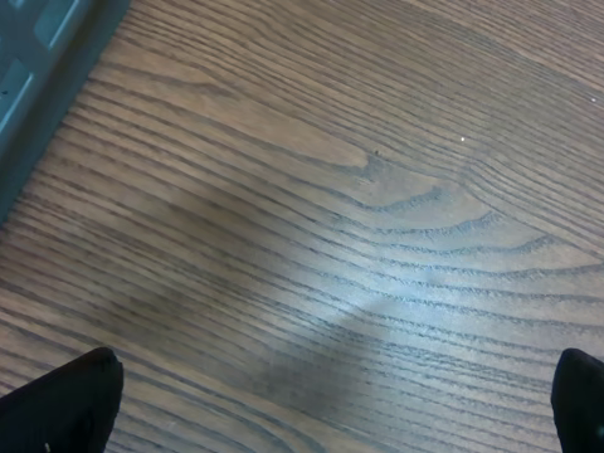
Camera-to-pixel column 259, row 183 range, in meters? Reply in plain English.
The distance between the lens and pixel column 259, row 183 is 0.194 meters.
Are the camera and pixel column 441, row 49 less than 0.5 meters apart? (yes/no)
Yes
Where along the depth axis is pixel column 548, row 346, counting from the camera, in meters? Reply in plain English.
Pixel column 548, row 346 appears at a camera distance of 0.187 meters.
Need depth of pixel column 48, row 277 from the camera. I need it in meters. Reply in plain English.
The distance from the camera to pixel column 48, row 277 comes out to 0.181 meters.
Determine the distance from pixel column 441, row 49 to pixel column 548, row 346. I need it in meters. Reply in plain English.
Pixel column 548, row 346 lies at a distance from pixel column 441, row 49 of about 0.160 meters.
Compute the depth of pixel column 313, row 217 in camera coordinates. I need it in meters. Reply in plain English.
Measured from the camera, pixel column 313, row 217 is 0.192 meters away.
